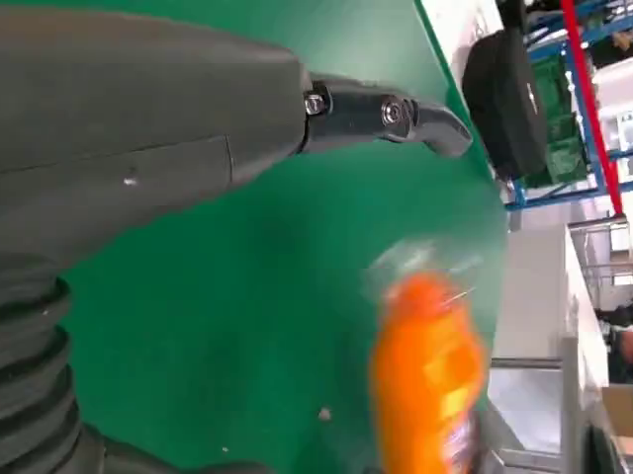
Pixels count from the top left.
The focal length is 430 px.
**Question:** the depth at pixel x=392, y=243?
1: 72.8 cm
2: 49.7 cm
**Answer:** 2

**Question:** the depth at pixel x=358, y=283?
1: 127.7 cm
2: 25.2 cm
3: 43.3 cm
4: 74.3 cm
**Answer:** 3

**Question:** the depth at pixel x=176, y=223?
1: 16.9 cm
2: 28.5 cm
3: 48.1 cm
4: 10.0 cm
**Answer:** 2

**Question:** the depth at pixel x=366, y=345?
1: 25.0 cm
2: 71.5 cm
3: 121.0 cm
4: 42.3 cm
**Answer:** 4

**Question:** dist pixel x=176, y=223 to pixel x=392, y=243?
1: 109.8 cm
2: 27.9 cm
3: 55.3 cm
4: 218.0 cm
**Answer:** 2

**Question:** Judging from the image, how far is pixel x=366, y=345 from pixel x=358, y=283?
1: 9.1 cm
2: 2.8 cm
3: 6.2 cm
4: 4.2 cm
**Answer:** 3

